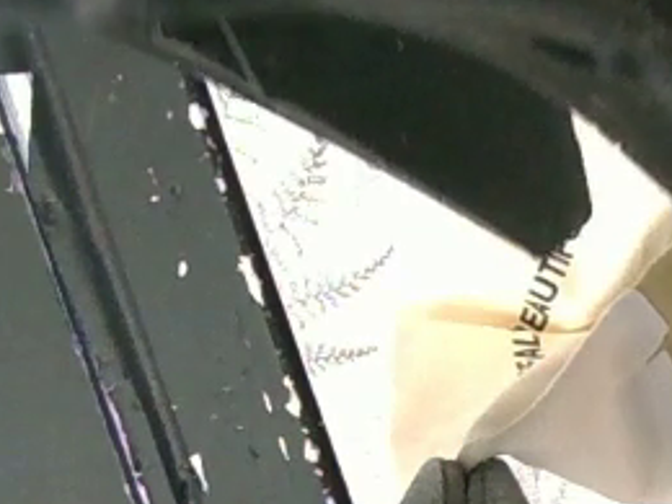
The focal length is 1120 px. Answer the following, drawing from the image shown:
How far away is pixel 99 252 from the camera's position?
0.341m

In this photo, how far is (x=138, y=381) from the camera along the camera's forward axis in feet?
1.113

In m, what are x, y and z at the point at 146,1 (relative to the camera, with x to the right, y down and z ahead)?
(-0.009, -0.012, 0.056)

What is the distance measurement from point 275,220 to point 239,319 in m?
0.030

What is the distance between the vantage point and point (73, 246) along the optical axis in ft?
1.128

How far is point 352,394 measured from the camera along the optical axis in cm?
31.3

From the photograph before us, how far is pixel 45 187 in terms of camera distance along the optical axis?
346 mm

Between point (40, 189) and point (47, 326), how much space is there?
41 mm

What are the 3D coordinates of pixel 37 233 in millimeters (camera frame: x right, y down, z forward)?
(-87, -5, 345)

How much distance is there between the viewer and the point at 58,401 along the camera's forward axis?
13.67 inches

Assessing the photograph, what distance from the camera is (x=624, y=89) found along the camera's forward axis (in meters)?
0.089

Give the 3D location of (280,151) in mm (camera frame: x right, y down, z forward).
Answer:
(-14, -27, 317)

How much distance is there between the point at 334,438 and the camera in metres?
0.316

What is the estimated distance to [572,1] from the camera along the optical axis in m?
0.074
